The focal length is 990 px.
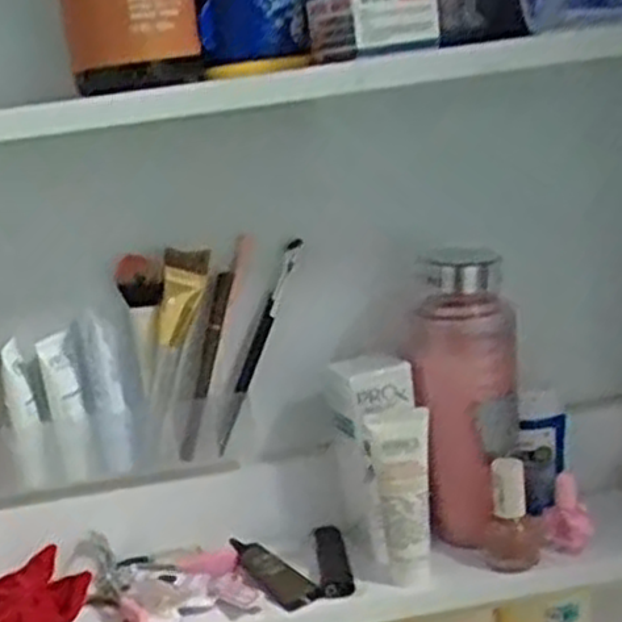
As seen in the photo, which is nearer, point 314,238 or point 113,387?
point 113,387

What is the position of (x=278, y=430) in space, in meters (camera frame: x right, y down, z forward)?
(-0.022, 0.081, 0.663)

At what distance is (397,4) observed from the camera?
0.559m

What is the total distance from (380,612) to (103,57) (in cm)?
36.5

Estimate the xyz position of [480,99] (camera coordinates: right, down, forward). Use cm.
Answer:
(9.3, -11.7, 56.1)

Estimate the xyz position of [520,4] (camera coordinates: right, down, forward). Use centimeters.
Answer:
(13.0, -19.1, 64.0)

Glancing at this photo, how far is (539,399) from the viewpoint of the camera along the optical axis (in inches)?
25.88

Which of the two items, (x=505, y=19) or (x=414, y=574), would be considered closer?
(x=414, y=574)

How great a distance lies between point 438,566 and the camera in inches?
24.02

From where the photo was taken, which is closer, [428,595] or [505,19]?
[428,595]

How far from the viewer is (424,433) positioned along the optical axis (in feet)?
1.920

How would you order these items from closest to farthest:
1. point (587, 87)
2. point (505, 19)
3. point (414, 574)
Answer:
point (587, 87) → point (414, 574) → point (505, 19)

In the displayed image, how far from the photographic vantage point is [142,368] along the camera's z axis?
637 millimetres

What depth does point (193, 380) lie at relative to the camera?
650 millimetres

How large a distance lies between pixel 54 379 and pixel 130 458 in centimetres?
7.3

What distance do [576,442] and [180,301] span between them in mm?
307

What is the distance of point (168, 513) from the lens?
651 mm

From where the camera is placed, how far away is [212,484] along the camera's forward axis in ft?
2.142

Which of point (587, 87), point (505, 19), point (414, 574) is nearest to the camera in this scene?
point (587, 87)

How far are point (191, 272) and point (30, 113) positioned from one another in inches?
5.41

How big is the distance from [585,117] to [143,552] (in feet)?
1.273

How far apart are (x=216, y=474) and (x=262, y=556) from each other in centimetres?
6.4

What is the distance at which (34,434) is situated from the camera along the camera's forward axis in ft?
2.036
